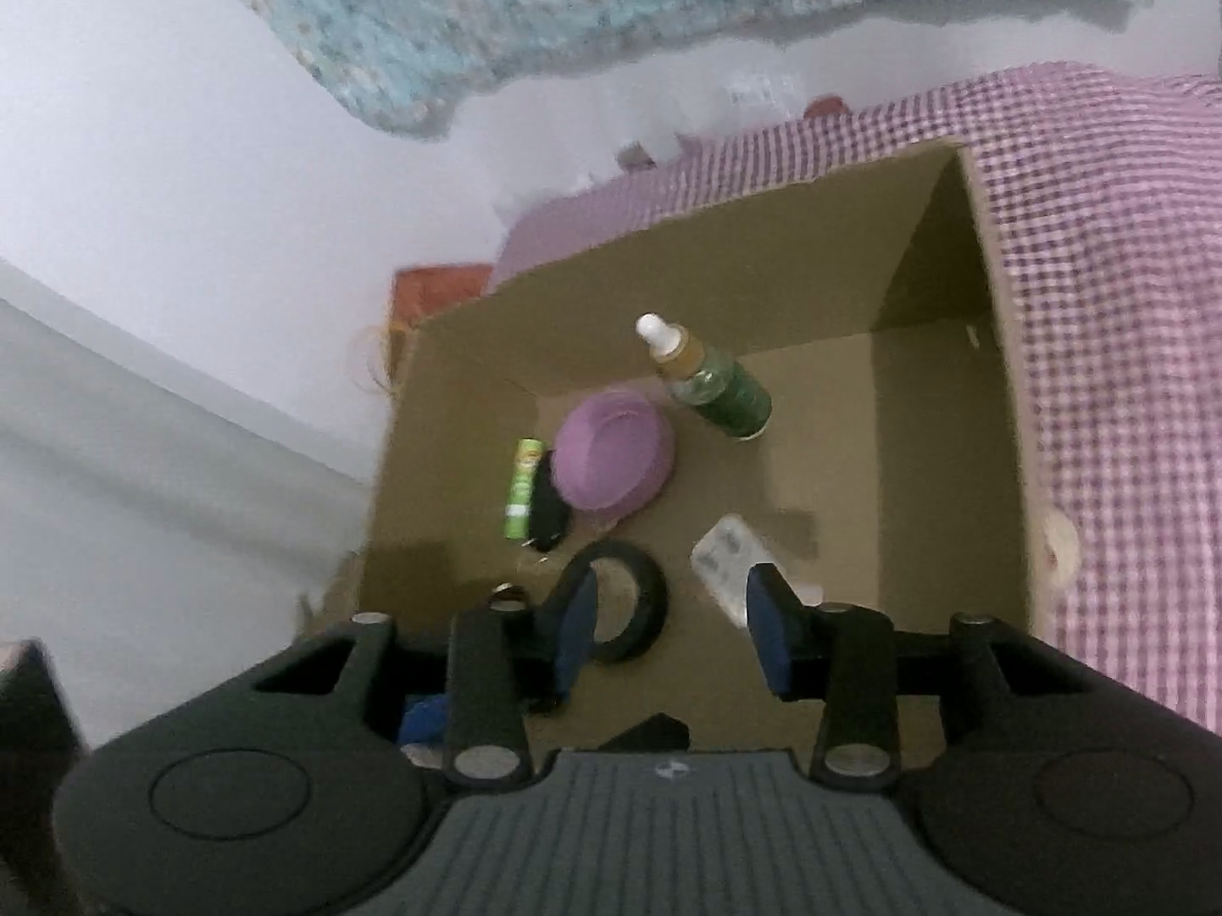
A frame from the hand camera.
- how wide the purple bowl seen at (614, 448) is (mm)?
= 74
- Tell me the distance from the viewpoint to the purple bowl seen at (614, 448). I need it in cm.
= 35.9
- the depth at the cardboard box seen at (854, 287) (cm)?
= 27.7
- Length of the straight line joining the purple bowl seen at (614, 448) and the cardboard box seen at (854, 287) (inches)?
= 6.3
